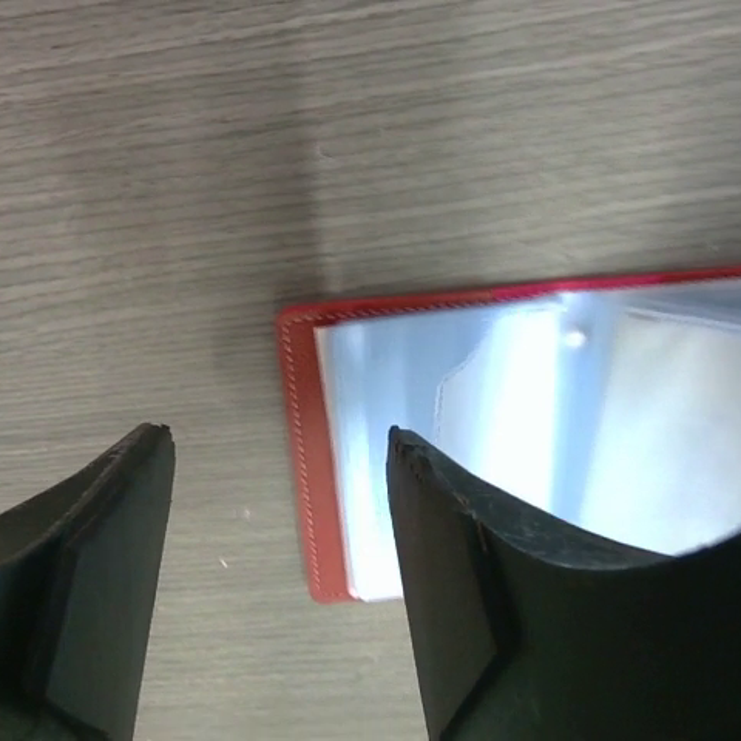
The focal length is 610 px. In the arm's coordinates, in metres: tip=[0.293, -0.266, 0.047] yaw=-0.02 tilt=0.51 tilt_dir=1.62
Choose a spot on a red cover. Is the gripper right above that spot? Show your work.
Red cover: at (300, 320)
Going straight down, the gripper lands at: (287, 399)
Offset right in the picture ≈ 0.003 m
Offset up in the picture ≈ 0.025 m
Picture right, in the arm's axes = (cos(yaw), sin(yaw)) = (cos(-0.02), sin(-0.02)) = (1.000, -0.020)
Picture up, in the arm's axes = (-sin(yaw), cos(yaw)) = (0.020, 1.000)
Move = offset right × picture right + offset up × picture up = 0.003 × (1.000, -0.020) + 0.025 × (0.020, 1.000) = (0.004, 0.025) m
New position = tip + move = (0.293, -0.266) + (0.004, 0.025) = (0.297, -0.241) m
Length of the move = √(0.004² + 0.025²) = 0.025 m
Lined up (within 0.02 m)? 0.025 ≥ 0.02, so no
